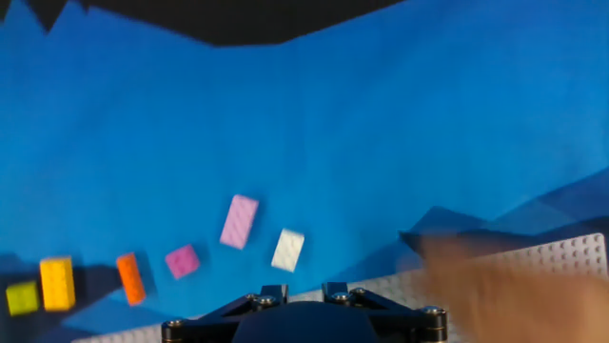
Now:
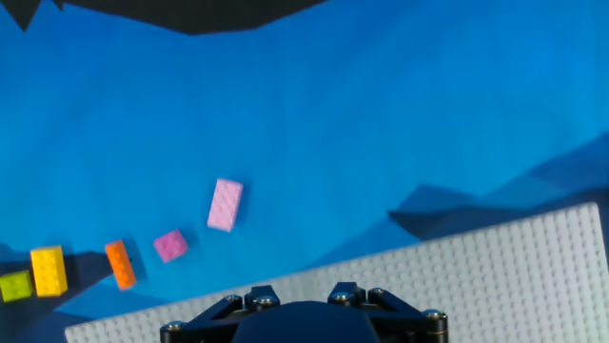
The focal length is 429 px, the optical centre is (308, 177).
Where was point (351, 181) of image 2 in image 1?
[364, 202]
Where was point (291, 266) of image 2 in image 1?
[302, 285]
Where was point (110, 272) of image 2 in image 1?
[120, 286]
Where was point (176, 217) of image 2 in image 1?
[189, 233]
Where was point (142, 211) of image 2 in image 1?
[155, 226]
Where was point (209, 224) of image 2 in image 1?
[222, 240]
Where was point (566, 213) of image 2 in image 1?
[573, 242]
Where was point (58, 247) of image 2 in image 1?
[68, 258]
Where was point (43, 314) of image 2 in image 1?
[48, 328]
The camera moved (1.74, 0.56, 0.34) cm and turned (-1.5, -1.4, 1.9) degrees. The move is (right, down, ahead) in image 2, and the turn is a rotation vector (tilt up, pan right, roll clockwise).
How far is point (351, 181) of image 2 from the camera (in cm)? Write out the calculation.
In image 1: (364, 202)
Lens distortion: small
Corrected for the turn = (364, 202) rotated by (1.5, 1.4, -1.9) degrees = (375, 189)
Shift in x = 375 − 351 = 24 px
Pixels from centre = 375 − 308 = 67 px
Depth = (focal length × move right − pixels from centre × move ahead) ÷ shift = (429 × 1.74 − 67 × 0.34) ÷ 24 = (746.46 − 22.78) ÷ 24 = 723.68 ÷ 24 = 30.2 cm
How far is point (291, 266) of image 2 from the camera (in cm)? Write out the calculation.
In image 1: (302, 285)
Lens distortion: small
Corrected for the turn = (302, 285) rotated by (1.5, 1.4, -1.9) degrees = (316, 273)
Shift in x = 316 − 291 = 25 px
Pixels from centre = 316 − 308 = 8 px
Depth = (focal length × move right − pixels from centre × move ahead) ÷ shift = (429 × 1.74 − 8 × 0.34) ÷ 25 = (746.46 − 2.72) ÷ 25 = 743.74 ÷ 25 = 29.7 cm
